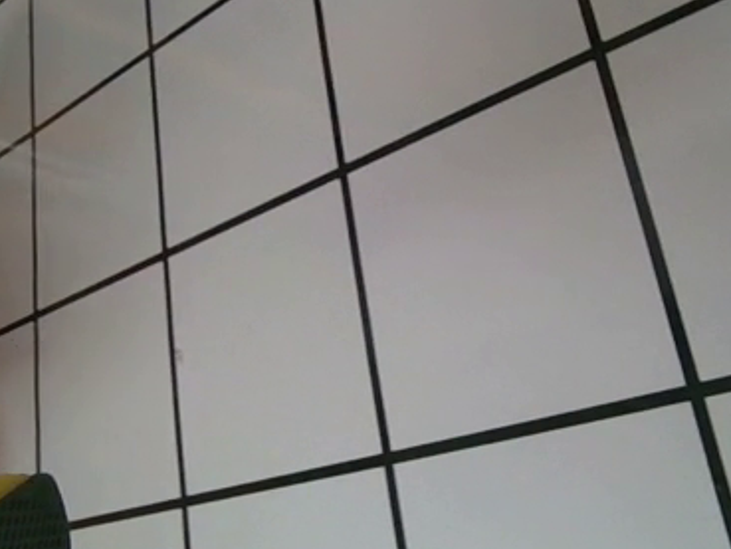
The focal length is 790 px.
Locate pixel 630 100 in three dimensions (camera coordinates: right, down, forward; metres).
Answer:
(0.075, -0.049, 0.214)

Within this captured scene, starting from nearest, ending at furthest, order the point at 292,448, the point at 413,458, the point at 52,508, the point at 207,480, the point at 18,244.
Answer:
the point at 52,508 → the point at 413,458 → the point at 292,448 → the point at 207,480 → the point at 18,244

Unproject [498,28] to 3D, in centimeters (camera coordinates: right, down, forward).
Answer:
(4.3, -7.9, 24.5)

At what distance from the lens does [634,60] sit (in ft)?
0.703

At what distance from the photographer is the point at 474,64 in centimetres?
24.9

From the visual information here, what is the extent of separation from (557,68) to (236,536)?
7.74 inches

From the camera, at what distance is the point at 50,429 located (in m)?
0.373

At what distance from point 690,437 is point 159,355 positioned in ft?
0.704

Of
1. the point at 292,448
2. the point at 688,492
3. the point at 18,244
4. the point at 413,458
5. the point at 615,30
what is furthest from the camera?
the point at 18,244

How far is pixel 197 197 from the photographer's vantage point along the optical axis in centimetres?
32.9

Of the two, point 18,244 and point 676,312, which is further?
point 18,244

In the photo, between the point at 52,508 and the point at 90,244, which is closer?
the point at 52,508

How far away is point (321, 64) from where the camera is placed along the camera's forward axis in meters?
0.293

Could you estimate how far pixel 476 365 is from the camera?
23.6 centimetres

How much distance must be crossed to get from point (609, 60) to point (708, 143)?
0.130 ft

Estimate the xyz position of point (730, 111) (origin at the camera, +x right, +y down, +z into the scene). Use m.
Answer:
(0.096, -0.042, 0.196)

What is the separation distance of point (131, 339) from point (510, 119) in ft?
0.634

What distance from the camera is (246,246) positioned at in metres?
0.306

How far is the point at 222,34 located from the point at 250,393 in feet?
0.496

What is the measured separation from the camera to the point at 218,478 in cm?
29.9

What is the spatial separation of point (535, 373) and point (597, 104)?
0.262 feet

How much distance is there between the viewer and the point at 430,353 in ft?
0.809

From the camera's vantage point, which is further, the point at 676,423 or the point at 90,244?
the point at 90,244
